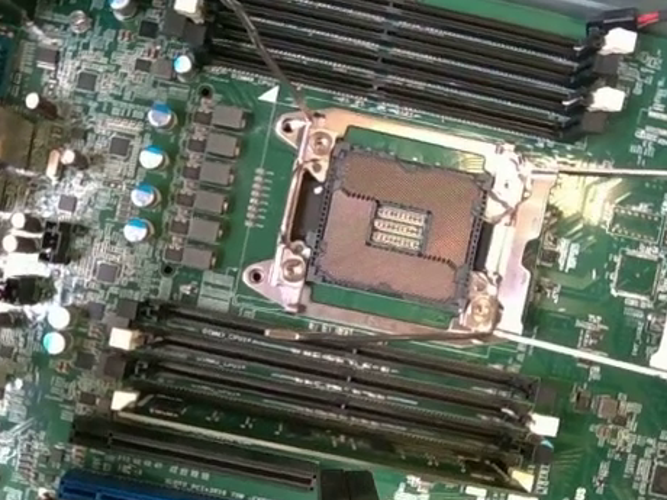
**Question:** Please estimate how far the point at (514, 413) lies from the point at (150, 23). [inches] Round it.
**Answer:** approx. 8 in

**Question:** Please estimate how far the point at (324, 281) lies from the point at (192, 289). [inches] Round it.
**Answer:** approx. 2 in

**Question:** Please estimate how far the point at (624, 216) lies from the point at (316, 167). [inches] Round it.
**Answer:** approx. 5 in

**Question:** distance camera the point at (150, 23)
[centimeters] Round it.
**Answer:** approx. 21 cm

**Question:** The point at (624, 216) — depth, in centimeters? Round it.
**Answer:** approx. 22 cm

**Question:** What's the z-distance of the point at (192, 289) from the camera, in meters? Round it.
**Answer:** approx. 0.21 m

